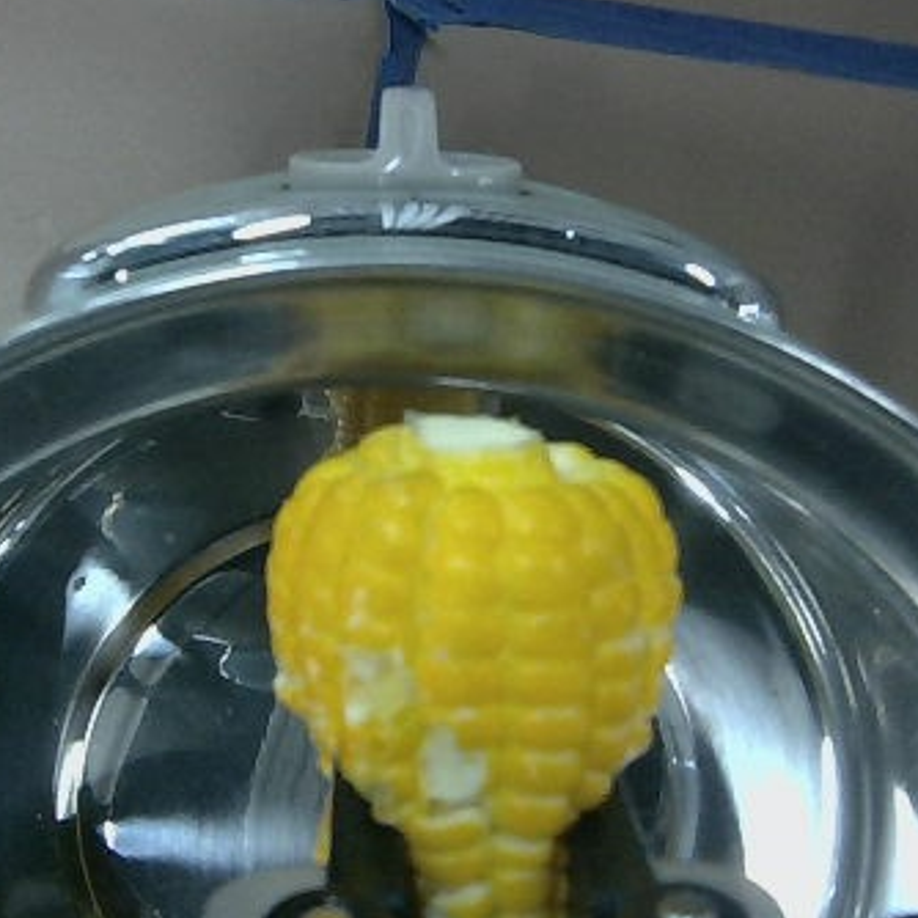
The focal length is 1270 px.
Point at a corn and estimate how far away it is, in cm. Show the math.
Position in the image: (474, 573)
Edge pixels: (418, 882), (504, 420)
Span in pixels = √((504 - 418)² + (882 - 420)²) = 470 px
True span ≈ 5.3 cm
Depth = focal length · true span / span in pixels = 1270 · 5.3 / 470 = 14.3 cm
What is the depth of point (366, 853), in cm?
12.8
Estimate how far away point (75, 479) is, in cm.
24.3
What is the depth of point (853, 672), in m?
0.230
